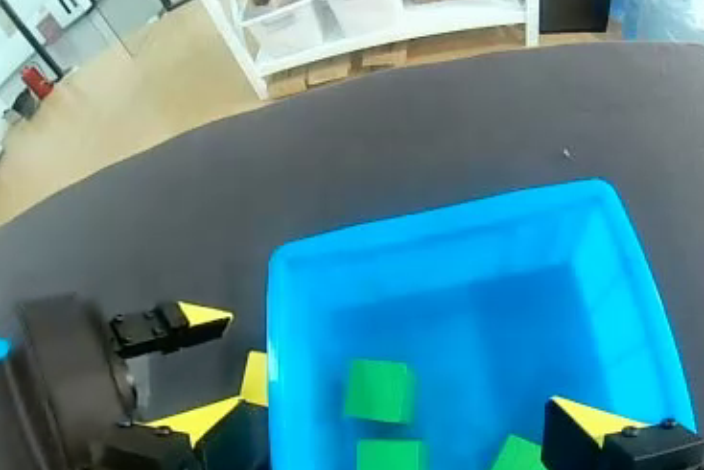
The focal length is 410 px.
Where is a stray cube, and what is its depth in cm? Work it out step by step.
Location: (380, 392)
Opposite edges: (348, 386), (413, 395)
Apparent span = √((413 − 348)² + (395 − 386)²) = 66 px
Real span ≈ 3.2 cm
Depth = focal length × real span ÷ apparent span = 410 × 3.2 ÷ 66 = 19.9 cm
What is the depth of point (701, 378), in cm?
18.6
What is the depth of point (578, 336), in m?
0.208
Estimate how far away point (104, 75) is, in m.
2.231
